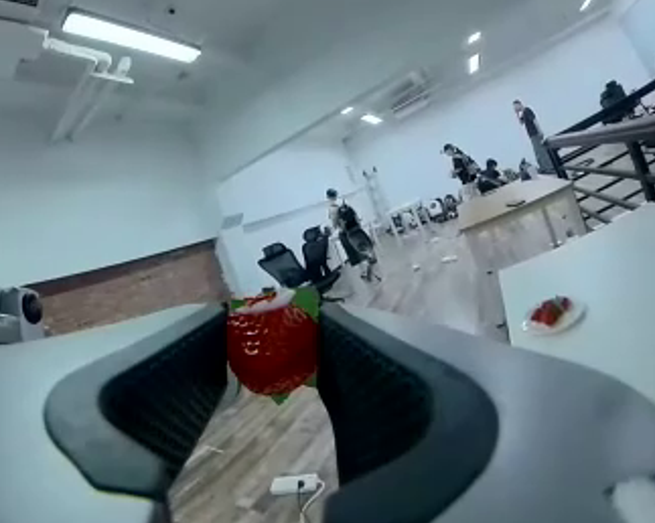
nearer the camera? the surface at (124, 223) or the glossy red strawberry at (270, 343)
The glossy red strawberry at (270, 343)
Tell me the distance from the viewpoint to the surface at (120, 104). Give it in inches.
~101.3 inches
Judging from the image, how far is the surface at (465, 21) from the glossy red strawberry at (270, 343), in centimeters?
~319.7 centimeters
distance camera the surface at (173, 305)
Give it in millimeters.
~3293 millimeters
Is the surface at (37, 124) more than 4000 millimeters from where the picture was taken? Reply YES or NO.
NO
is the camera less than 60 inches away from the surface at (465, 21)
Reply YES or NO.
NO
